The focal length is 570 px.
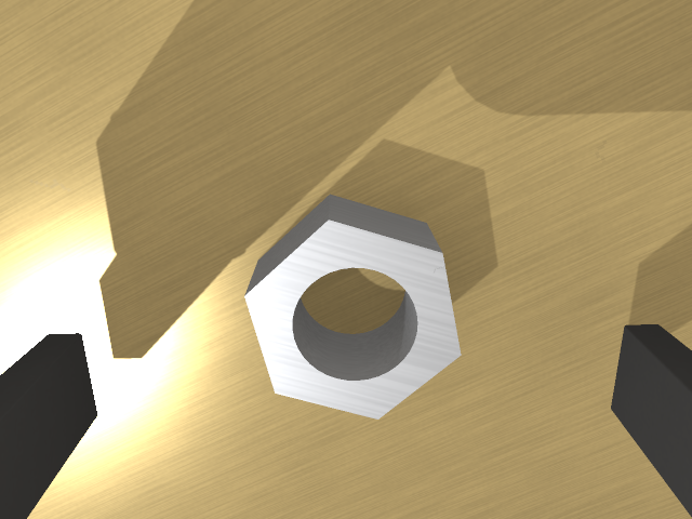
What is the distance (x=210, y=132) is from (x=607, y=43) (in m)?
0.068

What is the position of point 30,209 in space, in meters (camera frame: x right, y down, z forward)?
(-0.057, -0.009, 0.103)

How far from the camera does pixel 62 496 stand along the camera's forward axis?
0.409 feet

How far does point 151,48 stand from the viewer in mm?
94

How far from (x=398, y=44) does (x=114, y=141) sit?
0.051 m

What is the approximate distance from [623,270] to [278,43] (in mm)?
76

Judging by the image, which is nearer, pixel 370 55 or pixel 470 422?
pixel 370 55

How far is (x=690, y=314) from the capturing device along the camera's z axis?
112 mm

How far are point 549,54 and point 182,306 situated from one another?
0.080m

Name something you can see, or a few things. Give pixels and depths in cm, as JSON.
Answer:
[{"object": "nut", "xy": [358, 358], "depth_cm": 10.3}]

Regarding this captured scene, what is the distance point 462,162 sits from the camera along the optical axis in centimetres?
10.1

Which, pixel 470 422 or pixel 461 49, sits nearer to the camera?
pixel 461 49

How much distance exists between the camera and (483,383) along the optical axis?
0.116 m

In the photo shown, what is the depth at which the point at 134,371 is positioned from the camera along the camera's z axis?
0.375 feet

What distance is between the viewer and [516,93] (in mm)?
97

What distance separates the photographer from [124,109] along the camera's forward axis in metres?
0.097

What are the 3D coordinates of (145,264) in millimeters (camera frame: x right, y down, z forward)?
(-38, 1, 107)
